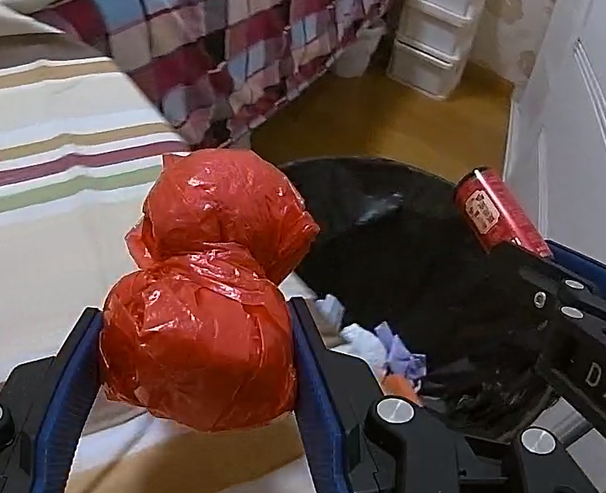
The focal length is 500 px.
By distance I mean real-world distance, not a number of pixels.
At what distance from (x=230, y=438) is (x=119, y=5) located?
508 millimetres

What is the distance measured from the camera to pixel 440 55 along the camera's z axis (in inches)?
68.10

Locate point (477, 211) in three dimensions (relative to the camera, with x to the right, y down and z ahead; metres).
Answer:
(0.075, -0.013, 0.202)

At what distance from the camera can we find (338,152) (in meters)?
1.44

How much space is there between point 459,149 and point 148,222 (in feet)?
5.34

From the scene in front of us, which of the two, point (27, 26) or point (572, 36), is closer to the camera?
point (27, 26)

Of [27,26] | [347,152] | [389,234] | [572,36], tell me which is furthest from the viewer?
[347,152]

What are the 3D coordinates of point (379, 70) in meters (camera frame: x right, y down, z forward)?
(0.326, -0.687, 1.896)

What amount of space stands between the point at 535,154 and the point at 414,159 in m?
0.45

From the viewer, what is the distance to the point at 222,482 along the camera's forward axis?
0.15 m

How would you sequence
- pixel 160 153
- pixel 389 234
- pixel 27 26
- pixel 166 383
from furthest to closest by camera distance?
1. pixel 389 234
2. pixel 27 26
3. pixel 160 153
4. pixel 166 383

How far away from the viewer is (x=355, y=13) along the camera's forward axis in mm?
1324

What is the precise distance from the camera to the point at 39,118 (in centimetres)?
25.9

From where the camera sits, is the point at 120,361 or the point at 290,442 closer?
the point at 120,361

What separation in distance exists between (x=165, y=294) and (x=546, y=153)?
1105 mm

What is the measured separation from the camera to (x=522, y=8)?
178.1cm

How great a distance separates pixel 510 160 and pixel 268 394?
66.13 inches

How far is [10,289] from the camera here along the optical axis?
0.583ft

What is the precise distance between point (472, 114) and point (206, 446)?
1.90 meters

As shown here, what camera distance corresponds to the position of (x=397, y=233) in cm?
43.6

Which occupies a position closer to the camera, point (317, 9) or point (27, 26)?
point (27, 26)

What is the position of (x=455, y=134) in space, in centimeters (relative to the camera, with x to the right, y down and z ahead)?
(55.1, -37.5, 167.7)

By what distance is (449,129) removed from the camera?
1696 millimetres
